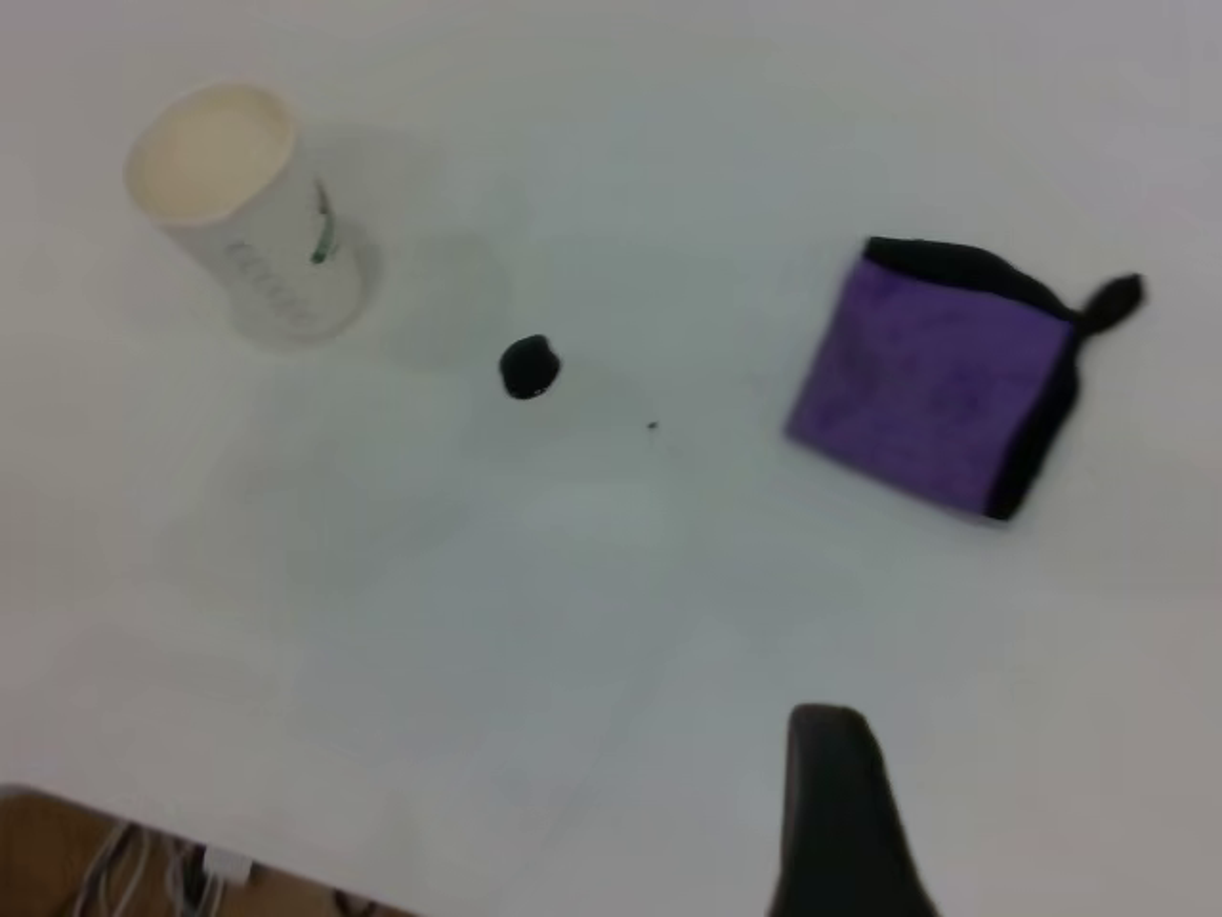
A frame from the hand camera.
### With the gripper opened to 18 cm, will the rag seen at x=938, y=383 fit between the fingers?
yes

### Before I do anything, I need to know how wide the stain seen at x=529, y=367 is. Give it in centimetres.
~3.1 cm

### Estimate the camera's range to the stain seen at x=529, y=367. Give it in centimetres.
~59.5 cm

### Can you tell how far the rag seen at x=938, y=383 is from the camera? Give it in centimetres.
~54.0 cm

